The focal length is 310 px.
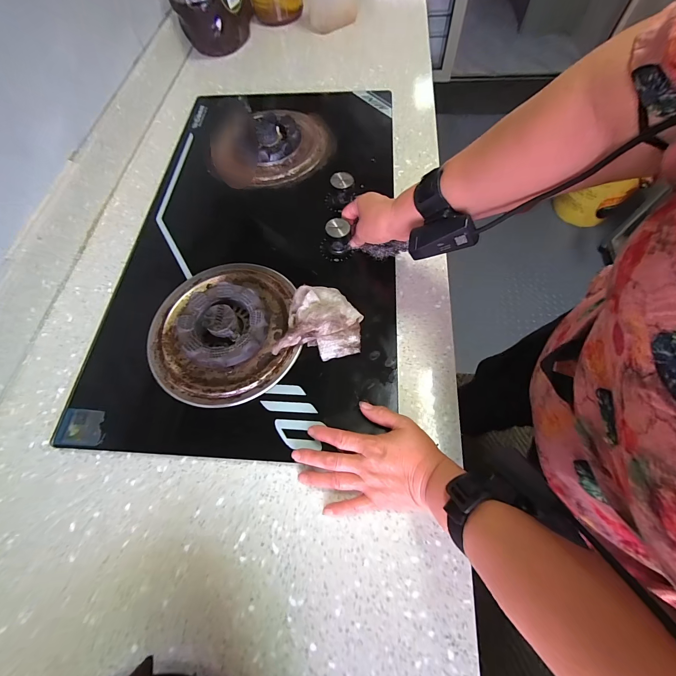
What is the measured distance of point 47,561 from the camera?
35.1 centimetres

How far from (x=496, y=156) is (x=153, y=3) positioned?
3.094 ft

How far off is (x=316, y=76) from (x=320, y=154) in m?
0.310

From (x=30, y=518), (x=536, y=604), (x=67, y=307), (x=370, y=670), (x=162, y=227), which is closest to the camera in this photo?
(x=536, y=604)

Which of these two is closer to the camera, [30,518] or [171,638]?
[171,638]

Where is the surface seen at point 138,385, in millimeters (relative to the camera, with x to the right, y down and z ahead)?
(-276, 66, 433)

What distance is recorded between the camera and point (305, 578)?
1.079 ft

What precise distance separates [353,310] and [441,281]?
153 mm

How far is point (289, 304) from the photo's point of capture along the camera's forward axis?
454 mm

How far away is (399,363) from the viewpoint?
426 millimetres

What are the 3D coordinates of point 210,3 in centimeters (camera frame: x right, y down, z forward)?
(-29.8, -78.1, 73.2)

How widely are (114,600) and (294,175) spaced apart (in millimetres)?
649

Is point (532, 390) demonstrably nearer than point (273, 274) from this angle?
Yes

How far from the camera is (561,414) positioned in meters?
0.307

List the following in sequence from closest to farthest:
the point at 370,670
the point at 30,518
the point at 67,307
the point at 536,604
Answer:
1. the point at 536,604
2. the point at 370,670
3. the point at 30,518
4. the point at 67,307

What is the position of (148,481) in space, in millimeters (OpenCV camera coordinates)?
(-230, 174, 380)

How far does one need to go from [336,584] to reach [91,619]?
25.2cm

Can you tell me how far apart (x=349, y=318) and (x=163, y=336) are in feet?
0.877

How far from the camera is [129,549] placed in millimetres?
355

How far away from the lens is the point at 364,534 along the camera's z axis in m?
0.344

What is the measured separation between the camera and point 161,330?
0.450 metres

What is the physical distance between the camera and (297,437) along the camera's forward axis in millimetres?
382

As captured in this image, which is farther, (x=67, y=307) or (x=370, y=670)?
(x=67, y=307)
